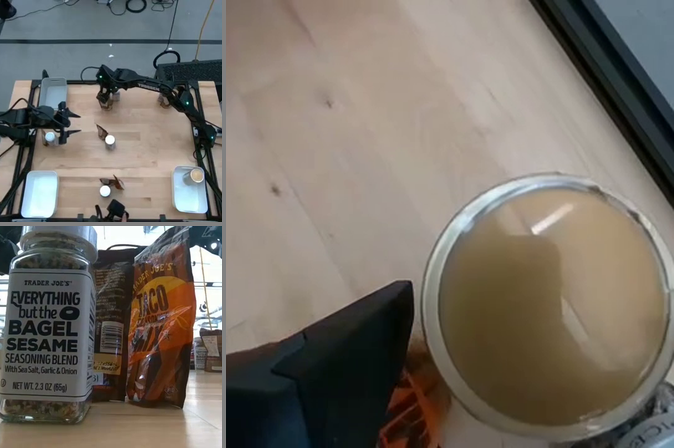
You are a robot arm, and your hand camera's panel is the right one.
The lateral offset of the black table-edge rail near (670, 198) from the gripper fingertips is three inches to the right.
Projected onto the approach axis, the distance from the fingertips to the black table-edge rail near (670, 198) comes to four inches.
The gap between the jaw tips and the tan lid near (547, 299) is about one inch.
